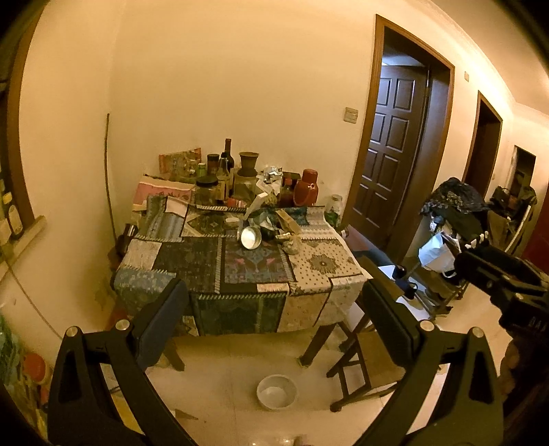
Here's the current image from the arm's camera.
How far off is pixel (299, 321) from whoever took this picture? Answer: Approx. 0.63 m
how far behind pixel (153, 195), depth-wise, is pixel (404, 75)? Answer: Approx. 0.59 m
Is pixel (320, 208) nearer to the point the photo was taken from than pixel (387, 98)? Answer: Yes
For this image, is the camera closer to pixel (147, 291) or not, when compared with pixel (188, 170)? Answer: Yes
Measure pixel (387, 98) to pixel (299, 321), straight line. Answer: Approx. 2.17 m
